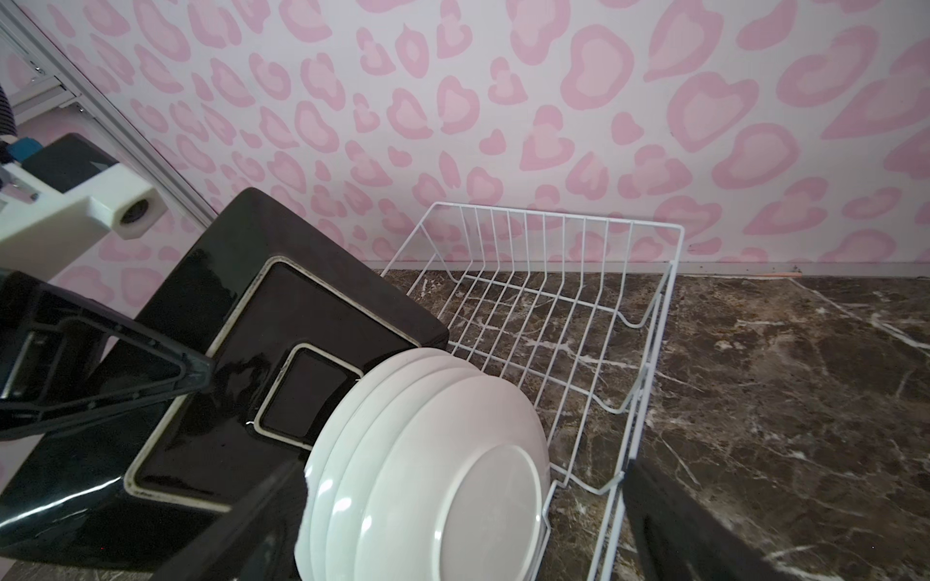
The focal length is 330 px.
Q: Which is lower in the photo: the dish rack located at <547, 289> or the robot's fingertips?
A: The robot's fingertips.
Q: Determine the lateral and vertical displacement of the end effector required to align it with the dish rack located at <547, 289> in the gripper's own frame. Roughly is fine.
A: Right 13 centimetres and down 13 centimetres.
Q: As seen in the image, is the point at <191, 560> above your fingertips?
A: No.
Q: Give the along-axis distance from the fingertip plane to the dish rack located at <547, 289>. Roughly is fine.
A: 38 centimetres.
